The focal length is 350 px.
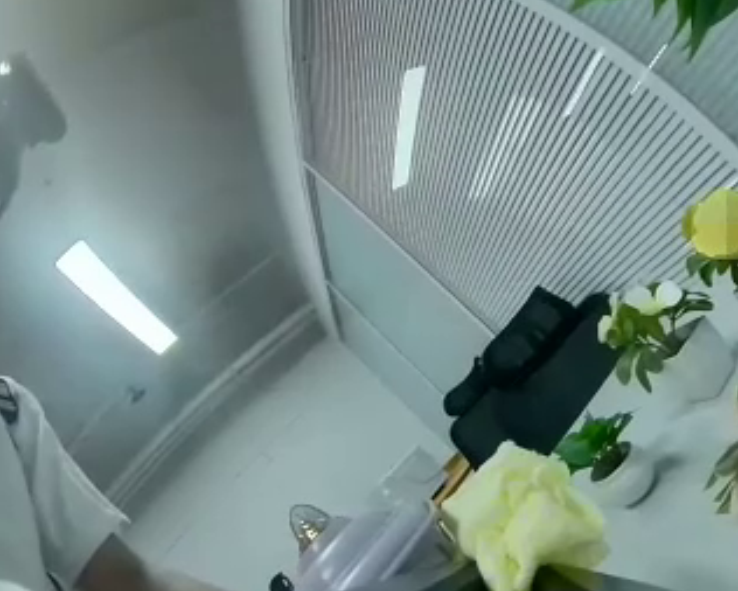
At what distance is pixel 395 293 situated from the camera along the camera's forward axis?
6.749 ft

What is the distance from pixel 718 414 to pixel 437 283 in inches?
54.91

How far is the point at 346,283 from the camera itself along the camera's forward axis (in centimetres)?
266.4

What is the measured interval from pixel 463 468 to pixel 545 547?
1713 mm

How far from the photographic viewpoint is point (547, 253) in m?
0.96

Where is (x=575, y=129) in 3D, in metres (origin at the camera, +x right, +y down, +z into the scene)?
(0.429, -0.406, 0.710)

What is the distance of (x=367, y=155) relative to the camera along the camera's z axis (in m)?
1.52

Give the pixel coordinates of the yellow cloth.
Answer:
(524,503)

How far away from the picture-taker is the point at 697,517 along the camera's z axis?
13.6 cm

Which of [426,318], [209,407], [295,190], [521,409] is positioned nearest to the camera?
[521,409]

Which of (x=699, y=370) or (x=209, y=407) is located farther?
(x=209, y=407)

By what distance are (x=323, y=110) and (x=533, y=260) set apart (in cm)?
116.5

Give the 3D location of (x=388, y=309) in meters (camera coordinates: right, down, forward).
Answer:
(0.120, 0.085, 2.273)

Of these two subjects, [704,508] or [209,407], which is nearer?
[704,508]

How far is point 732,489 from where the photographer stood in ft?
0.27

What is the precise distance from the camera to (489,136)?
0.94m

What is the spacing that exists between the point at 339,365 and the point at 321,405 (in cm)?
46.0

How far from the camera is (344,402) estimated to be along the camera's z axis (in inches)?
139.74
